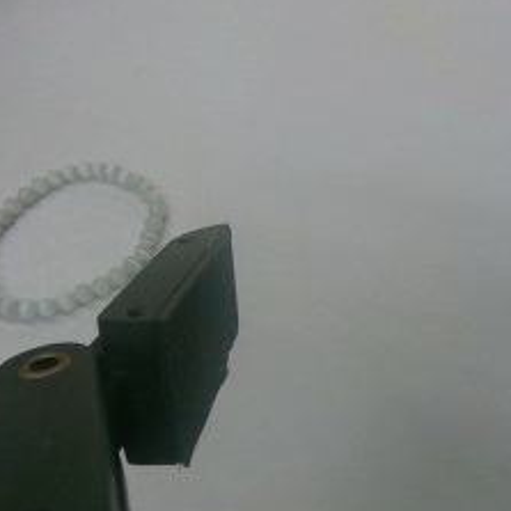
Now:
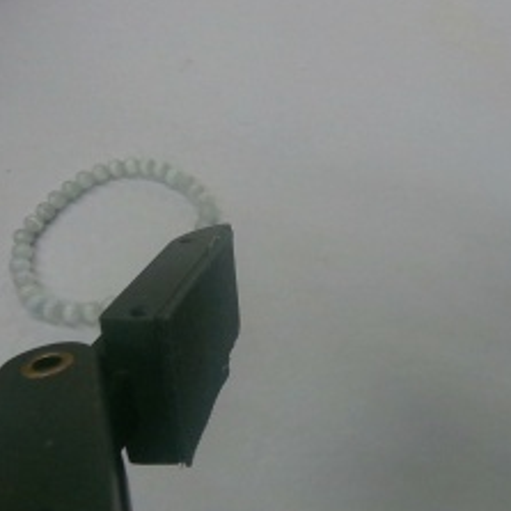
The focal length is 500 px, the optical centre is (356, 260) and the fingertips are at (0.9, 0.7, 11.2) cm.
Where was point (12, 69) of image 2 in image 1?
out of view
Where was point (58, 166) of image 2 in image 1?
[14, 174]
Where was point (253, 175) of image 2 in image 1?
[203, 173]
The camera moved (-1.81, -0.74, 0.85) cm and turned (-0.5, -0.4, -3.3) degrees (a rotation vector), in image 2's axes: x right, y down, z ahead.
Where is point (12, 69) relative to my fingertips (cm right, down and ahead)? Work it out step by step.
Match in image 1: out of view, so can't triangulate
Depth by eye: about 21.1 cm
Right of the camera: about -14.7 cm
Down from the camera: about -8.2 cm
From the fingertips = (right, down, depth) - fingertips = (-14.7, -8.2, 21.1) - (0.9, 0.7, 11.2) = (-15.6, -8.9, 9.9) cm
Between the fingers? no
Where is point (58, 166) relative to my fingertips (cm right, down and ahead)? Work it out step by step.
Match in image 1: (14, 174)
Lens distortion: small
Without the rotation = (14, 174) rotated by (0.5, 0.4, 3.3) degrees = (24, 151)
Shift in x = 24 - 58 = -34 px
Pixels from centre = 24 - 356 = -332 px
Depth = (focal length * move right - pixels from centre * move ahead) / shift = (500 * (-1.81) - (-332) * 0.85) / (-34) = (-905 - (-282.2)) / (-34) = -622.8 / (-34) = 18.3 cm
Right of the camera = (x - centre x) * depth / focal length = (58 - 356) * 18.3 / 500 = -10.9 cm
Down from the camera = (y - centre y) * depth / focal length = (166 - 260) * 18.3 / 500 = -3.4 cm
From the fingertips = (right, down, depth) - fingertips = (-10.9, -3.4, 18.3) - (0.9, 0.7, 11.2) = (-11.8, -4.1, 7.1) cm
Between the fingers? no
